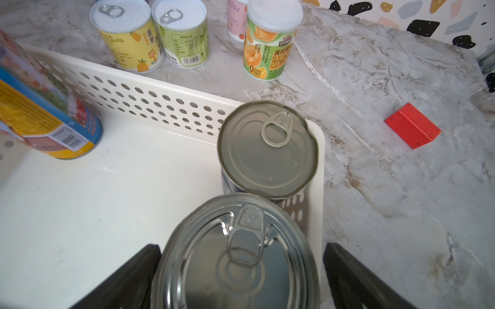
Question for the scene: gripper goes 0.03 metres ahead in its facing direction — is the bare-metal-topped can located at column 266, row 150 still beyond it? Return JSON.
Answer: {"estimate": true}
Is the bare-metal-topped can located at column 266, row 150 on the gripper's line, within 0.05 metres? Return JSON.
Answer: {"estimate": true}
